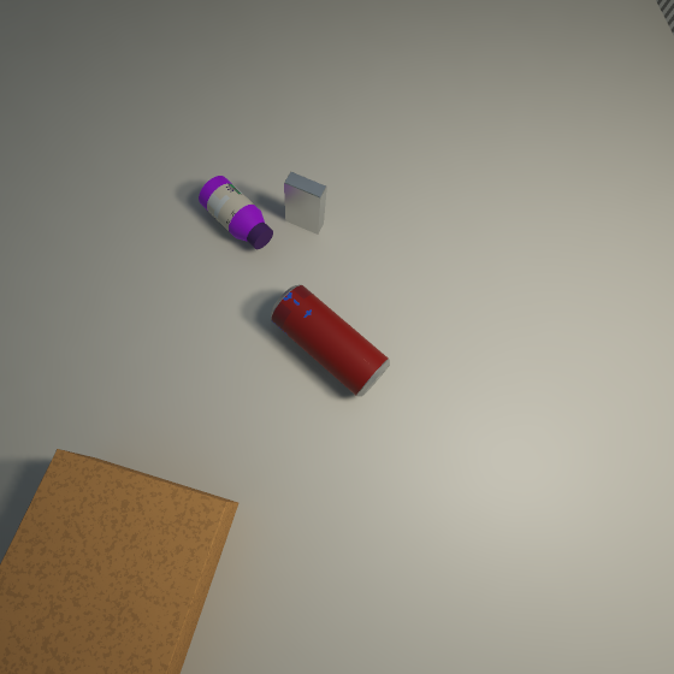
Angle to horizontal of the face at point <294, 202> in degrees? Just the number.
90
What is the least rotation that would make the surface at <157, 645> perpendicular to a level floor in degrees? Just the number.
90
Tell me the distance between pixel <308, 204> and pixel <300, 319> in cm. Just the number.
13.9
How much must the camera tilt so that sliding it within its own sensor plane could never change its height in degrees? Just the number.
20
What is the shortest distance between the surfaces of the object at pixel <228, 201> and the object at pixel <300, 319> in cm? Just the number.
7.5
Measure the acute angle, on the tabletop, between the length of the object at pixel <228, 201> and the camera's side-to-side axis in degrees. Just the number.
45
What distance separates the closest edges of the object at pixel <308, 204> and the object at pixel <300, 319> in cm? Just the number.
8.7
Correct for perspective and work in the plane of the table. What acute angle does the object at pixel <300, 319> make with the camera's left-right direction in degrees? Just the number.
42
